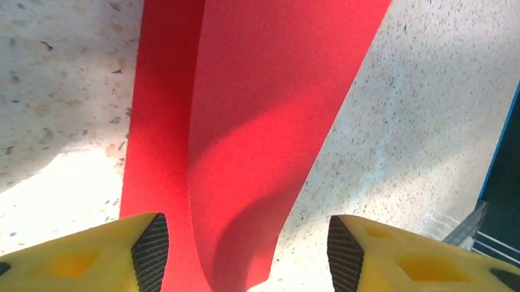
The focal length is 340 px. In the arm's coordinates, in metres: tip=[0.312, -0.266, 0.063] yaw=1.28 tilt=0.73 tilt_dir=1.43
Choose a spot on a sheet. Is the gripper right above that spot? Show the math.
Sheet: pixel (160, 72)
Where the gripper would land: (160, 158)
Error right in the image ≈ 0.003 m
Error up in the image ≈ 0.034 m
Image right, in the arm's axes = (cos(yaw), sin(yaw)) = (cos(1.28), sin(1.28)) = (0.287, 0.958)
Image up, in the arm's axes = (-sin(yaw), cos(yaw)) = (-0.958, 0.287)
Move = error right × image right + error up × image up = 0.003 × (0.287, 0.958) + 0.034 × (-0.958, 0.287) = (-0.032, 0.013) m
Target = tip + move = (0.312, -0.266) + (-0.032, 0.013) = (0.280, -0.253) m
Distance to move = √((-0.032)² + 0.013²) = 0.035 m
Lined up (within 0.02 m)? 0.035 ≥ 0.02, so no
